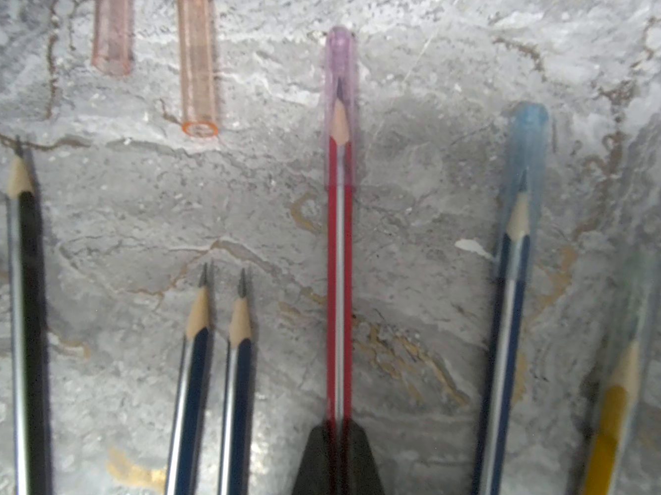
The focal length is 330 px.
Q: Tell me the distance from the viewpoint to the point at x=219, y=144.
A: 11.1 cm
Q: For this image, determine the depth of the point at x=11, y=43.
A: 12.4 cm
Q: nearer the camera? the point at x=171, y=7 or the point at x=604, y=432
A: the point at x=604, y=432
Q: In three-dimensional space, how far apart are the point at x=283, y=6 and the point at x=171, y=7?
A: 3.9 cm
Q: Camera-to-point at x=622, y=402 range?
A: 8.5 cm
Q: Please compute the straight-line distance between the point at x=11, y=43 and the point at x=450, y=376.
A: 18.1 cm
